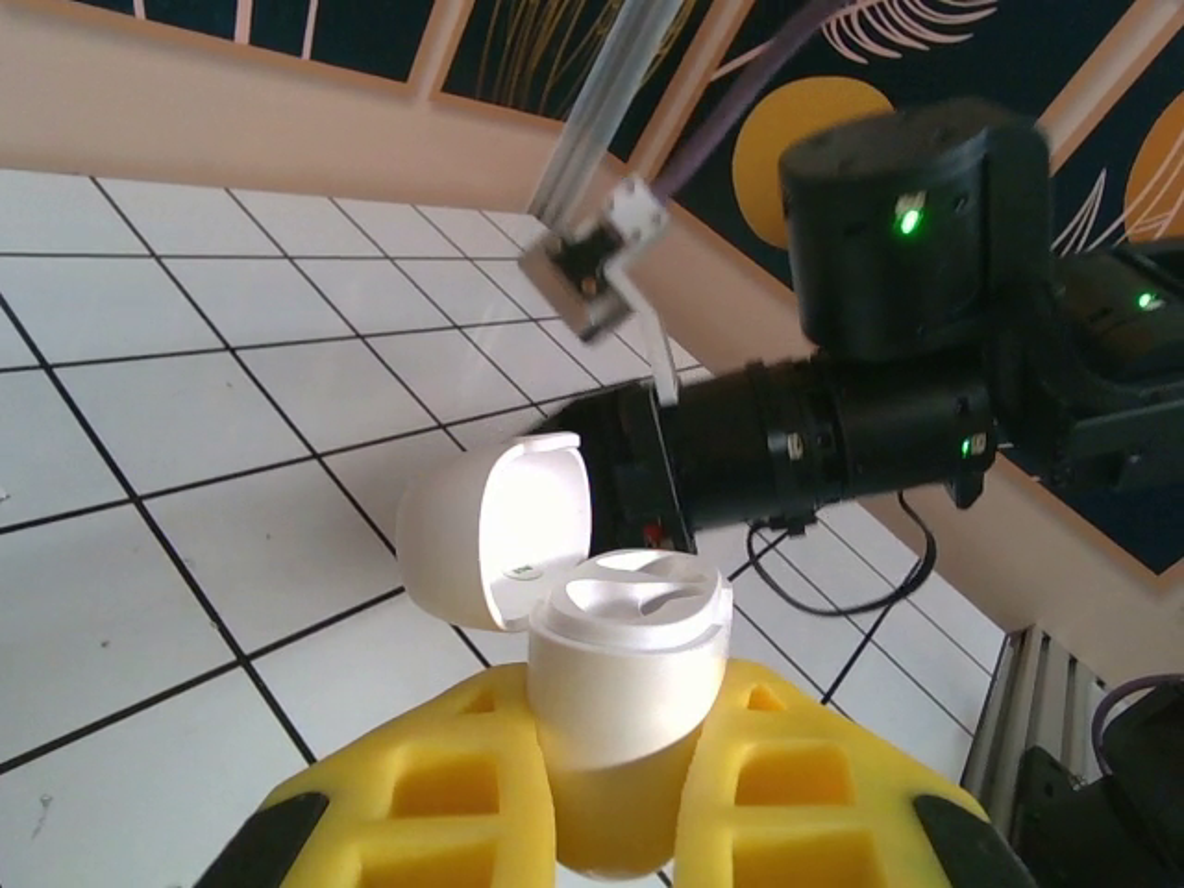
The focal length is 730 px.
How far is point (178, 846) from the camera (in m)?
0.252
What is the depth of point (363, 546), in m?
0.392
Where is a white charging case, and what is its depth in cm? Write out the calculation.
Position in the image: (620, 639)
Edges: (473, 450), (677, 746)
Span in the image = √((677 - 473)² + (746 - 450)²) = 359 px
Physical span ≈ 3.8 cm
Distance = focal length · physical span / span in the image = 730 · 3.8 / 359 = 7.7 cm
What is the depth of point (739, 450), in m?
0.250
